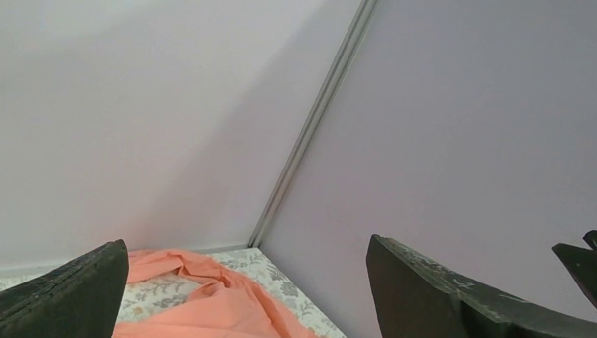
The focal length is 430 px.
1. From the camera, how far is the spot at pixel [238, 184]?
Approximately 107.7 cm
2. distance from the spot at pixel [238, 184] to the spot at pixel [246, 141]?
Approximately 12.5 cm
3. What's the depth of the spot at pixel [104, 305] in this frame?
Approximately 11.8 cm
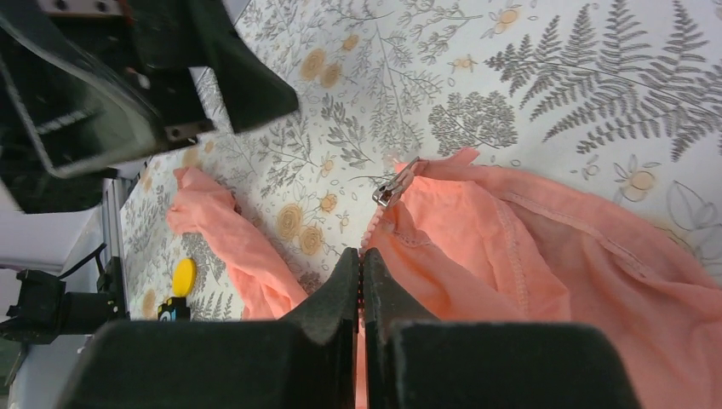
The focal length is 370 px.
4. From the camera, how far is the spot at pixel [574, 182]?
Approximately 21.8 cm
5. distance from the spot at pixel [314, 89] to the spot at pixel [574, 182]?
Approximately 28.2 cm
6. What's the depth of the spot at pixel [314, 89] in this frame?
Approximately 40.2 cm
